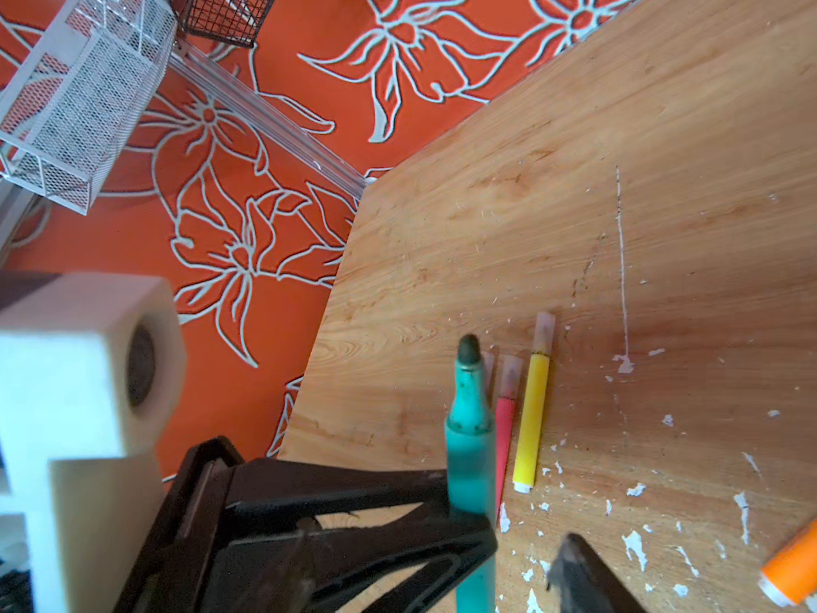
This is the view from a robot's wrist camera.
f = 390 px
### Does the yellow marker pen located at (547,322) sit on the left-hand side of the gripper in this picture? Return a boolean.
False

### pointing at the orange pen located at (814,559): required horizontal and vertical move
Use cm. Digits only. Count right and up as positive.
[+16.5, -6.9]

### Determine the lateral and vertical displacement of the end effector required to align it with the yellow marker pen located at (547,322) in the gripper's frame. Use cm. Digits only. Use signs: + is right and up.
[+9.5, -4.9]

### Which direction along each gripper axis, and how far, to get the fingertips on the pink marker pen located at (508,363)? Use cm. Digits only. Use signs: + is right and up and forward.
[+6.6, -8.4, +22.5]

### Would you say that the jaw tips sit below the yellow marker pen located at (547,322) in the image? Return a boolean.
True

